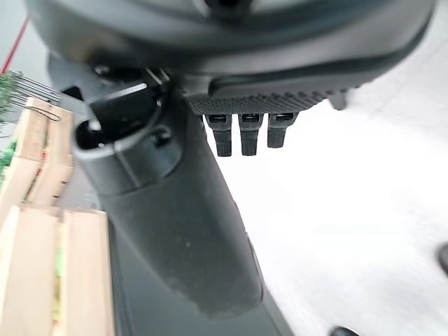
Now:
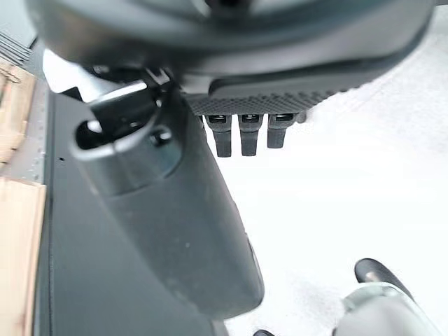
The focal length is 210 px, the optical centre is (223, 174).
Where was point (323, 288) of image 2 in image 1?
[405, 282]
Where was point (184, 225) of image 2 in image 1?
moved
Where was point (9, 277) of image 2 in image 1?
[89, 305]
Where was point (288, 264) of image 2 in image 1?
[358, 261]
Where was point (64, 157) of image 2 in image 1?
hidden
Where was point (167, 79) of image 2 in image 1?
on the gripper
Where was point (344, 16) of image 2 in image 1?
on the gripper
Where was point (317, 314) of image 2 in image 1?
[402, 311]
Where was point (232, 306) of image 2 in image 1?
on the gripper
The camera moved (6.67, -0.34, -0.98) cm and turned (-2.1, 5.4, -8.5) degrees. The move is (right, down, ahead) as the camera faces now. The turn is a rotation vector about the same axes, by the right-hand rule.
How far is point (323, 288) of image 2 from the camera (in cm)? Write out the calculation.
In image 1: (405, 282)
Lens distortion: small
Without the rotation = (405, 282) rotated by (2.1, -5.4, 8.5) degrees = (355, 288)
Parallax in x = 355 − 323 = 32 px
Pixels from centre = 355 − 223 = 132 px
Depth = (focal length × move right − pixels from centre × move ahead) / parallax = (210 × 6.67 − 132 × (-0.98)) / 32 = (1400.7 − (-129.36)) / 32 = 1530.06 / 32 = 47.8 cm
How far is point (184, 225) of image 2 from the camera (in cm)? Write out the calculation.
In image 1: it moved, so can't triangulate
Estimated depth ≈ 6.1 cm
